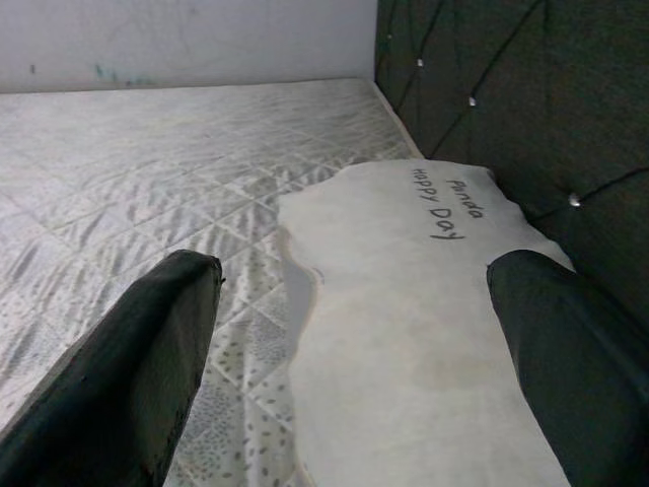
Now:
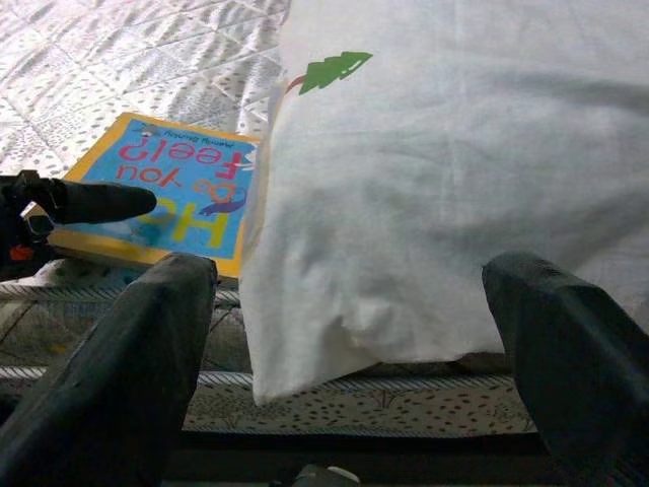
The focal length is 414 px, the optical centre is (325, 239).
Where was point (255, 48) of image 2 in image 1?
[247, 299]
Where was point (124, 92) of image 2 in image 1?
hidden
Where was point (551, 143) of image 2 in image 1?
out of view
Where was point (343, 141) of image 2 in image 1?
out of view
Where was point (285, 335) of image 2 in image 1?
out of view
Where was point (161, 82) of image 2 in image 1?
hidden
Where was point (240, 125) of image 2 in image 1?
[248, 427]
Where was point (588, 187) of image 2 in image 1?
out of view
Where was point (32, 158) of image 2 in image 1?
out of view
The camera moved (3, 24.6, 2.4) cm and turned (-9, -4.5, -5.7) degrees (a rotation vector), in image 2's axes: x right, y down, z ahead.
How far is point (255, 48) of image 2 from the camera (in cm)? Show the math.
In image 1: (247, 299)
Lens distortion: small
Without the rotation = (247, 299) rotated by (9, 4.5, 5.7) degrees = (279, 227)
Shift in y = 227 - 48 = 179 px
Pixels from centre = 227 - 239 = -12 px
Depth = (focal length * move down - pixels from centre * move ahead) / shift = (414 * 24.6 - (-12) * 2.4) / 179 = (10184.4 - (-28.8)) / 179 = 10213.2 / 179 = 57.1 cm
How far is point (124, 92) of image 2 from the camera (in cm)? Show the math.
In image 1: hidden, so can't triangulate
Estimated depth ≈ 47.9 cm
